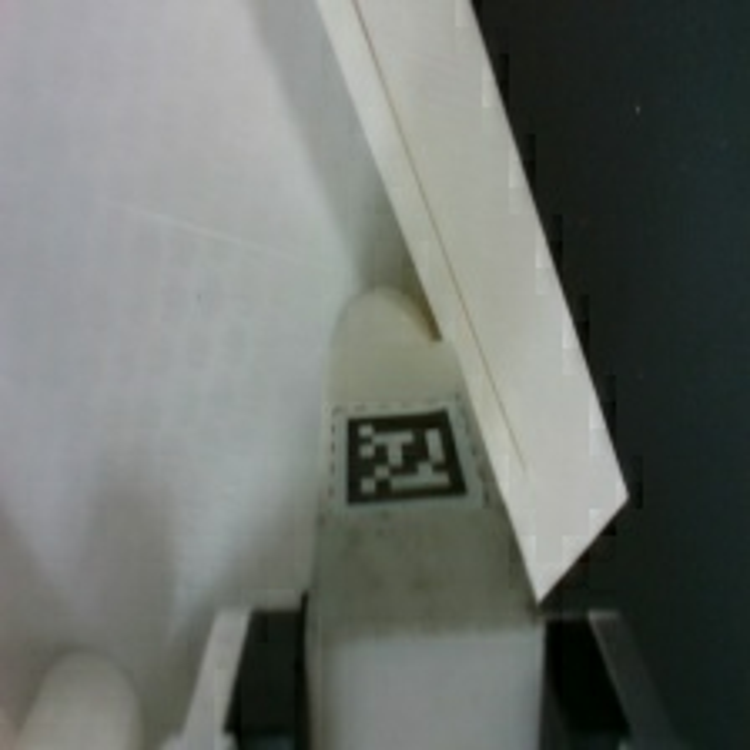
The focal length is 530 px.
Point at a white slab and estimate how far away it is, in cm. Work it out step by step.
Pixel: (423, 88)
Endpoints: (428, 299), (545, 258)
Apparent span = √((545 − 428)² + (299 − 258)²) = 124 px
Real span ≈ 2.9 cm
Distance from the camera = focal length × real span ÷ apparent span = 530 × 2.9 ÷ 124 = 12.4 cm
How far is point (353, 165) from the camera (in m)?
0.147
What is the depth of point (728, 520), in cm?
17.9
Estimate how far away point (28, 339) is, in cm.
15.0
